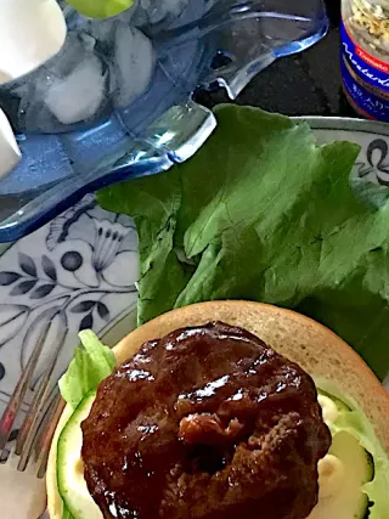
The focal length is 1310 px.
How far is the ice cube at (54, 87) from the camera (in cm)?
42.0
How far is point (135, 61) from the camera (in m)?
0.428
